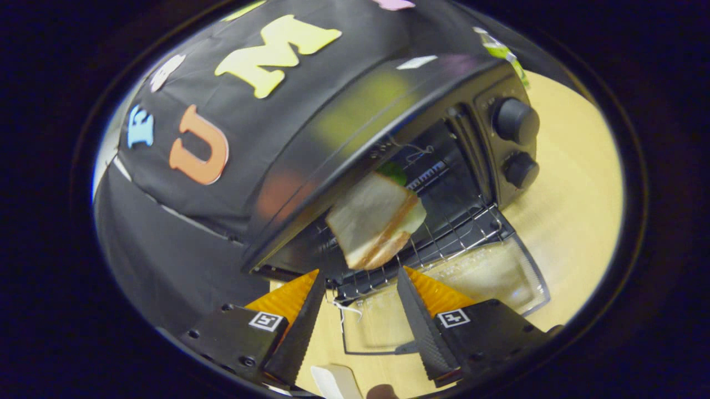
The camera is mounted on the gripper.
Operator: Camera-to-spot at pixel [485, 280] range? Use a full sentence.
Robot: The depth of the spot at pixel [485, 280] is 143 mm.
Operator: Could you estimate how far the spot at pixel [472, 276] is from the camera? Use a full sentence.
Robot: The spot at pixel [472, 276] lies at roughly 158 mm from the camera.
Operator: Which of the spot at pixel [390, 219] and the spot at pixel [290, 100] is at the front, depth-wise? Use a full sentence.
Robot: Between the spot at pixel [390, 219] and the spot at pixel [290, 100], the one closer to the camera is the spot at pixel [390, 219].
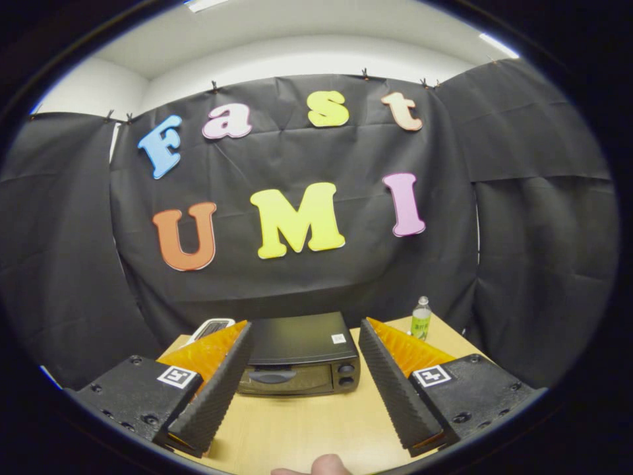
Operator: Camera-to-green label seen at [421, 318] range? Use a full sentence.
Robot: The depth of the green label seen at [421, 318] is 534 mm.
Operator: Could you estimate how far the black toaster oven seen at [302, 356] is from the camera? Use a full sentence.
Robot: The black toaster oven seen at [302, 356] lies at roughly 407 mm from the camera.
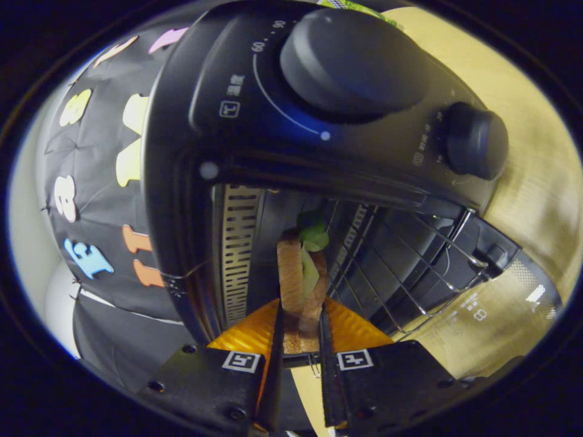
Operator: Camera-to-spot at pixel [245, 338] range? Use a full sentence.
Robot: The depth of the spot at pixel [245, 338] is 82 mm.
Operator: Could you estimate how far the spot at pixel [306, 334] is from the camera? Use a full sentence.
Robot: The spot at pixel [306, 334] lies at roughly 109 mm from the camera.
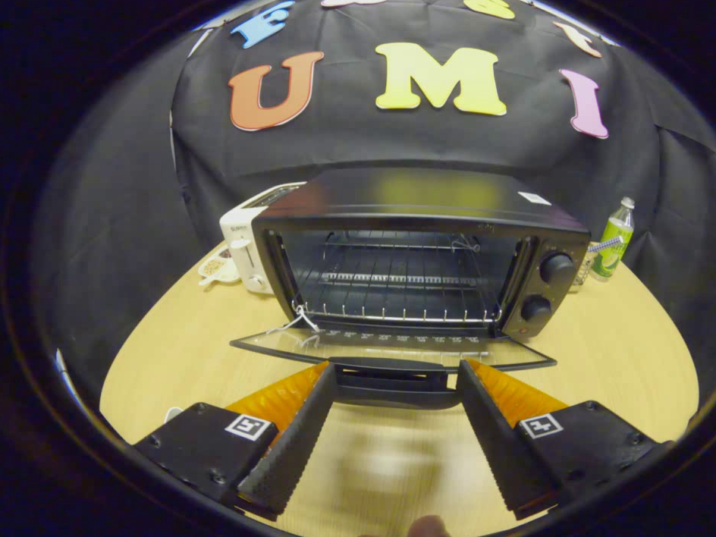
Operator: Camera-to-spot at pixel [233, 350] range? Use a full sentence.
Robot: The depth of the spot at pixel [233, 350] is 301 mm.
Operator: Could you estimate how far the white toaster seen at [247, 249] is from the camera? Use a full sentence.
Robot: The white toaster seen at [247, 249] lies at roughly 331 mm from the camera.
